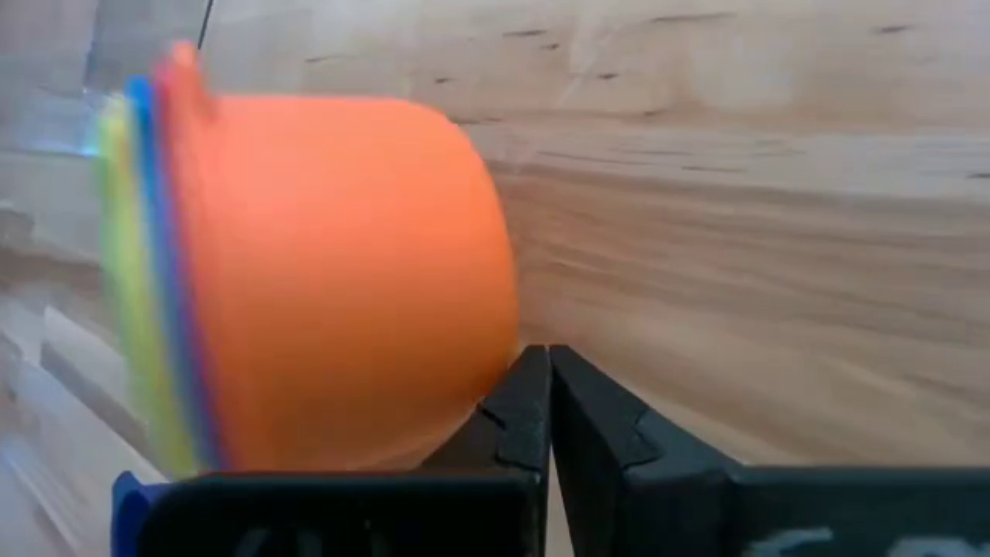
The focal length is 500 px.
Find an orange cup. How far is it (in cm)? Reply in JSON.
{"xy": [342, 223], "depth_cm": 9.0}
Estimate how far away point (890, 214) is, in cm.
9.4
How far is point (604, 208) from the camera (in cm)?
12.6
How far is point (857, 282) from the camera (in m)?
0.096
